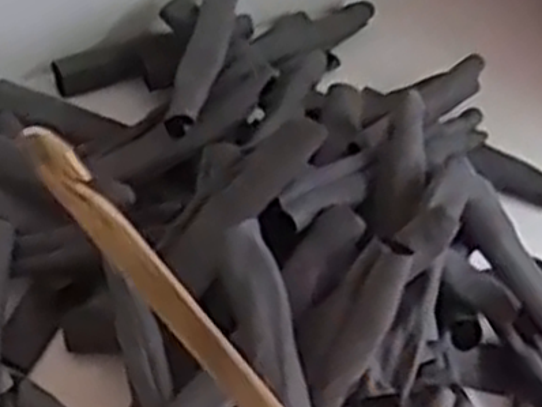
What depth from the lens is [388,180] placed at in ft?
2.392

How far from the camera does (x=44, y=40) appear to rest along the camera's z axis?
3.071ft

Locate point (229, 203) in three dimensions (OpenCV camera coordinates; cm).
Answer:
(-2.8, 0.0, 65.4)

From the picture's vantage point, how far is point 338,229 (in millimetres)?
675

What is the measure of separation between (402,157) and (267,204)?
0.400ft

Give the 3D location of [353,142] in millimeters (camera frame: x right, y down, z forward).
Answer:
(61, -45, 779)

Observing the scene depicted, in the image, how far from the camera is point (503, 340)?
2.500ft

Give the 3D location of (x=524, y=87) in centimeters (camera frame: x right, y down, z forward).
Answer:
(22.9, -10.3, 96.7)

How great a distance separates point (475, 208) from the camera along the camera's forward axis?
0.749 metres

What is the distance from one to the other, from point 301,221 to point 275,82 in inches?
6.91

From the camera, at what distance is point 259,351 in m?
0.632

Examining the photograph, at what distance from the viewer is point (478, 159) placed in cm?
90.5

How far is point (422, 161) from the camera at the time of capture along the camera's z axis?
2.427ft

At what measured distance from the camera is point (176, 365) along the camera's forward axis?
653 millimetres
